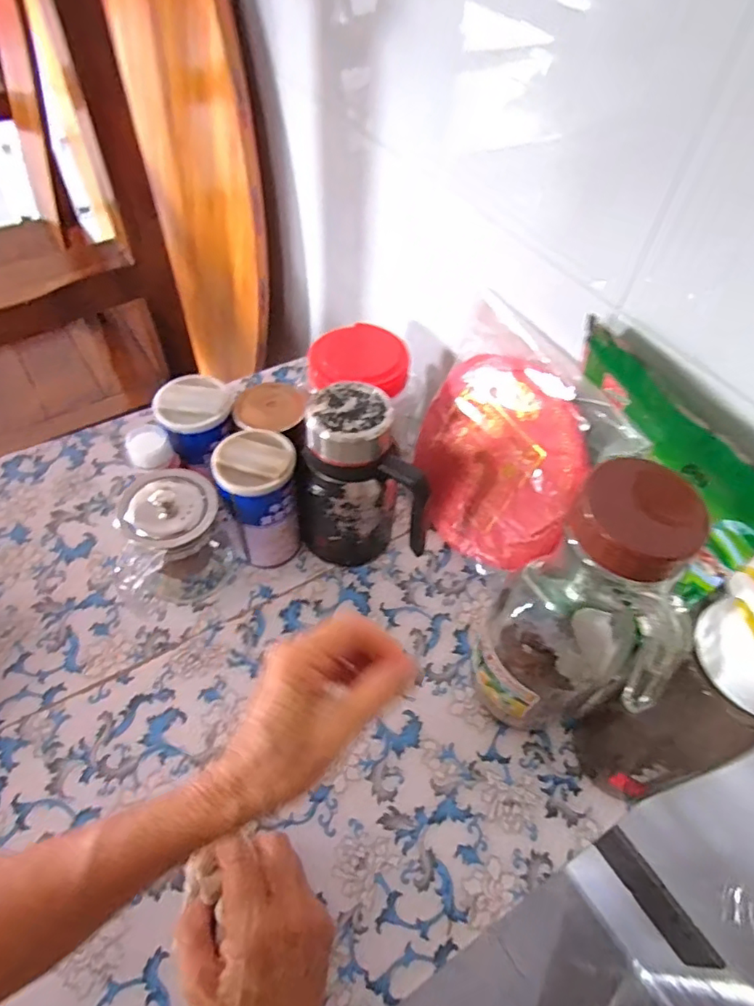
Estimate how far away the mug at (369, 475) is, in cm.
49.5
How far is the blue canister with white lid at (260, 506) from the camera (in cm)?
50.4
